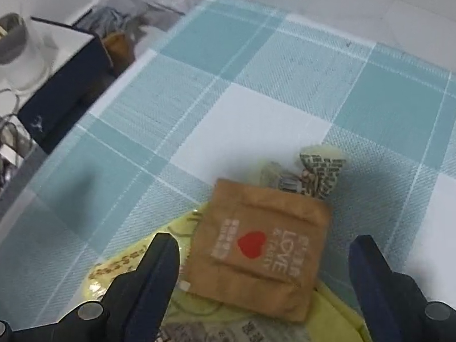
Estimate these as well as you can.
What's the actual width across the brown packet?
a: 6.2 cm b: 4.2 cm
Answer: a
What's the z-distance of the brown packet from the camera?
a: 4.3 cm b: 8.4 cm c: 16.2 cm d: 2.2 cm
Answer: c
